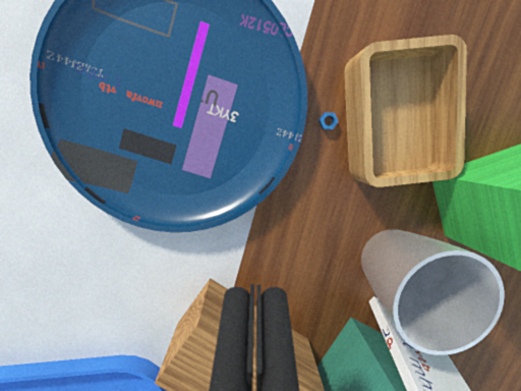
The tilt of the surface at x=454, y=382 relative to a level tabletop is 78 deg.
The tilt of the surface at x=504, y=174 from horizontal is 90 deg.
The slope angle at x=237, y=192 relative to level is 23 deg.
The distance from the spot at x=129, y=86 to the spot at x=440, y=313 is 22.2 cm.
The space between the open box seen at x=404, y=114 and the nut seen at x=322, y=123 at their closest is 0.7 cm.
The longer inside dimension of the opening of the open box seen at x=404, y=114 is 6.7 cm.
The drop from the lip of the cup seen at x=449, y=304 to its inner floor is 5.5 cm.
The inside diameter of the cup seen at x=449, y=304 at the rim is 5.1 cm.
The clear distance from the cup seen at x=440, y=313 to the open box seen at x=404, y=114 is 3.0 cm.
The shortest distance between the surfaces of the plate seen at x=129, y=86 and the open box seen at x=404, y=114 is 2.6 cm.
